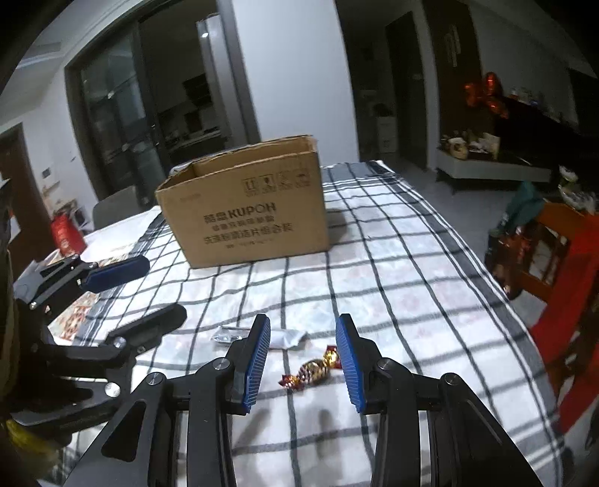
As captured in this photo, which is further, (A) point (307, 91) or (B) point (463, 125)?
(B) point (463, 125)

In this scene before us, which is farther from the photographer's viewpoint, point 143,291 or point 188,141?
point 188,141

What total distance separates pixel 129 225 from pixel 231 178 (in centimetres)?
67.9

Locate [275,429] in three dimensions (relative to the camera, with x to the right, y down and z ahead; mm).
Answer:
(-24, 152, 164)

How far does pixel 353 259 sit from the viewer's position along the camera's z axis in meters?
0.323

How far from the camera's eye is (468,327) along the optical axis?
200mm

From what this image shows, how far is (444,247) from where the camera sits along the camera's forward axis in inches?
12.09

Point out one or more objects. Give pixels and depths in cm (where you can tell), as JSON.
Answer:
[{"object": "open-topped cardboard box", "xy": [247, 221], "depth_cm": 30.7}, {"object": "silver packet", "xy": [287, 337], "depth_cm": 22.7}, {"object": "red-gold twisted wrapper", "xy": [311, 368], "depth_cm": 18.9}, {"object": "red chair", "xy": [561, 285]}, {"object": "checked tablecloth", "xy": [392, 285], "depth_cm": 27.2}, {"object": "grey chair", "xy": [113, 209], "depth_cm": 75.4}]

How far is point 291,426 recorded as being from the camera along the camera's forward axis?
0.540ft

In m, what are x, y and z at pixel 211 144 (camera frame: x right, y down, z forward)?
(-1.368, -1.702, 2.971)

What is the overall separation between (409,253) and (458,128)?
2.497 meters

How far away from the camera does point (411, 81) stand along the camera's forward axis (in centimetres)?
200.9

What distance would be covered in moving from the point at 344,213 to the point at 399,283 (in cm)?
19.8

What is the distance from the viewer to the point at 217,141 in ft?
9.679

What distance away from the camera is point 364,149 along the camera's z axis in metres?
3.161

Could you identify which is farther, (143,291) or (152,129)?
(152,129)

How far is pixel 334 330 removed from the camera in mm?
240

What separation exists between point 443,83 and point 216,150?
311.8cm
